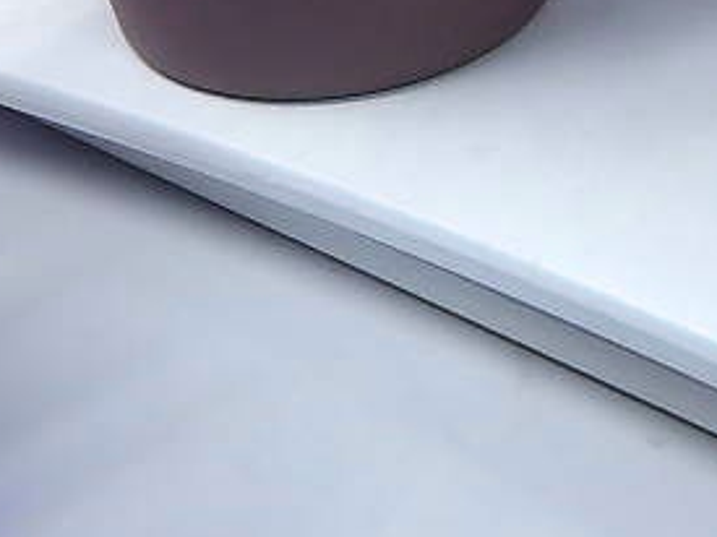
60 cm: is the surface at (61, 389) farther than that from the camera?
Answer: no
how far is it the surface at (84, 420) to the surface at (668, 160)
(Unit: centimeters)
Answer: I get 19.6 cm.
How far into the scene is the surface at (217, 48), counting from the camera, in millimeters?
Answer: Approximately 406 mm.
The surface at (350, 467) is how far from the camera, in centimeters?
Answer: Its depth is about 34.2 cm.
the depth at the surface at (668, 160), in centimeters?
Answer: It's about 35.4 cm away.
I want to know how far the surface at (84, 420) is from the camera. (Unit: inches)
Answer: Around 14.8 in.
